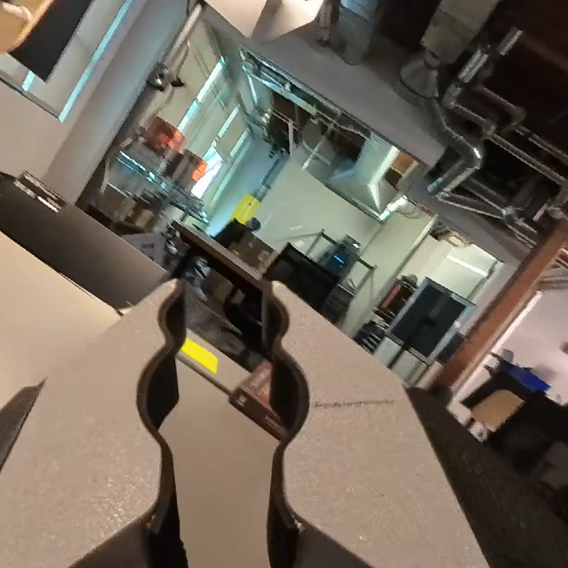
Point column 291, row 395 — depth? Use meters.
It's about 0.098 m away.
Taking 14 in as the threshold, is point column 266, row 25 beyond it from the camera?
Yes
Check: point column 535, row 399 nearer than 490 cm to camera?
Yes
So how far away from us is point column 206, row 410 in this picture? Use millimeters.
I'd say 479 mm.
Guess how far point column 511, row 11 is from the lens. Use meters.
Estimated at 4.046 m.
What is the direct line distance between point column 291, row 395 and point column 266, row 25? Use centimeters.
approx 90.0 cm
